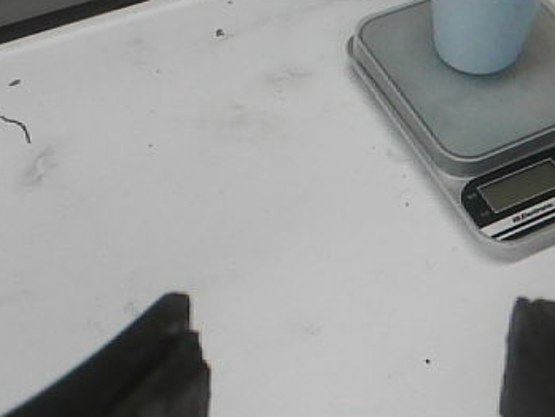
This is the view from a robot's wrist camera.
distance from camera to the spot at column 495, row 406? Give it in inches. Around 15.7 inches.
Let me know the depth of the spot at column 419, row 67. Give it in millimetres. Around 497 millimetres.
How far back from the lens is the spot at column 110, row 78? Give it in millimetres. Around 563 millimetres.
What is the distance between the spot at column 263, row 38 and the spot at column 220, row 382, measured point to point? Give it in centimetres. Around 27.0 centimetres.
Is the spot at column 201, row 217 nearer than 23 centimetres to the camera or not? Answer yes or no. No.
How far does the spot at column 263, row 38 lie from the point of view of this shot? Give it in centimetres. Around 57.9 centimetres.
